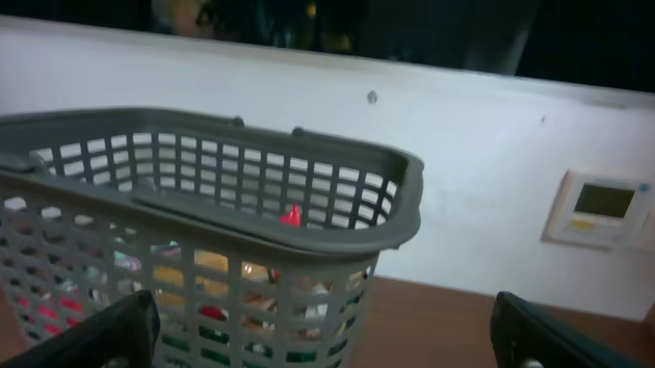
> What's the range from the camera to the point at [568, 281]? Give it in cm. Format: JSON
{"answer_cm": 61.3}
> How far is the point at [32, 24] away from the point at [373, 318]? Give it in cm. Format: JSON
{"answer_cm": 78.7}
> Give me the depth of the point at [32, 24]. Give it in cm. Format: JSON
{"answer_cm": 59.8}
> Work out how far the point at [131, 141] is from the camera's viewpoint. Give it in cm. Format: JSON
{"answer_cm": 49.4}
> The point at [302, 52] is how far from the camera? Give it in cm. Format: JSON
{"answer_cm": 55.7}
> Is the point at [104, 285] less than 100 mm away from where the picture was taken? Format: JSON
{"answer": false}
